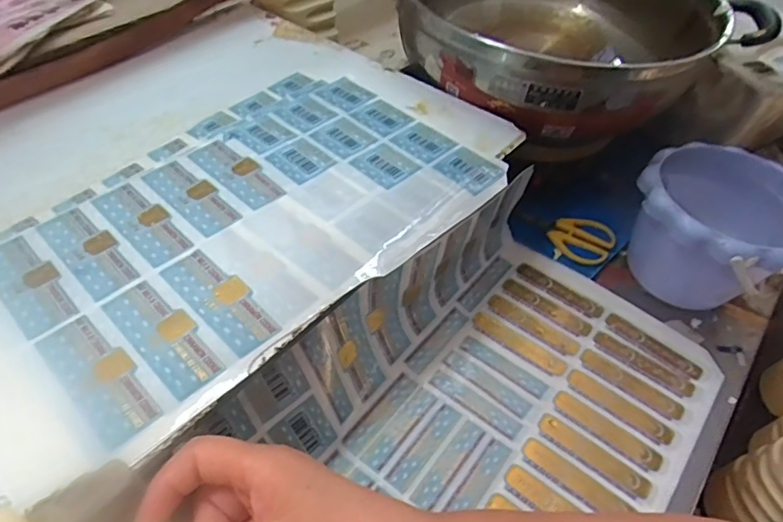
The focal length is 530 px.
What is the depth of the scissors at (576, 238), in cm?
58.1
